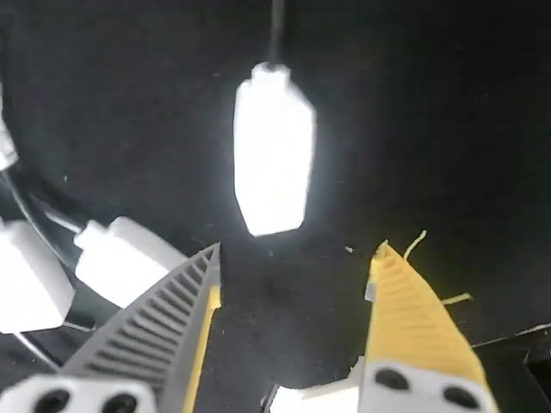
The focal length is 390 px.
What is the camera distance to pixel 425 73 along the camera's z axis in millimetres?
142

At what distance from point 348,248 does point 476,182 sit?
0.209 feet

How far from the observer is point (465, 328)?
24.3cm

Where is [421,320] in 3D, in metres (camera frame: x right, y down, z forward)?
(0.036, 0.028, 0.092)

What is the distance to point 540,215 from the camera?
0.623 feet

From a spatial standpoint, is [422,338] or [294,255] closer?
[422,338]

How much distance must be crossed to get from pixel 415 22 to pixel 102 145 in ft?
0.387

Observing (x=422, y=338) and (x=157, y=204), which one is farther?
(x=157, y=204)

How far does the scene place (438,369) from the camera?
0.078m

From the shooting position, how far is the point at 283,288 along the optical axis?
20.4 centimetres

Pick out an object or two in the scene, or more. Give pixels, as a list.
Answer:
- white socket (274, 164)

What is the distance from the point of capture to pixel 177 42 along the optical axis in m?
0.128

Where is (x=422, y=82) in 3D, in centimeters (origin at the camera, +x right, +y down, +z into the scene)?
(5.7, -4.4, 14.4)

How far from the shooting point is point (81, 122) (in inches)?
5.52

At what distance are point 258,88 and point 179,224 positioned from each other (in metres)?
0.072

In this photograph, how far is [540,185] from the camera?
7.03 inches

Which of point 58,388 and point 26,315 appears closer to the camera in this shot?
point 58,388

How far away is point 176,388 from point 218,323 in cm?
13.9
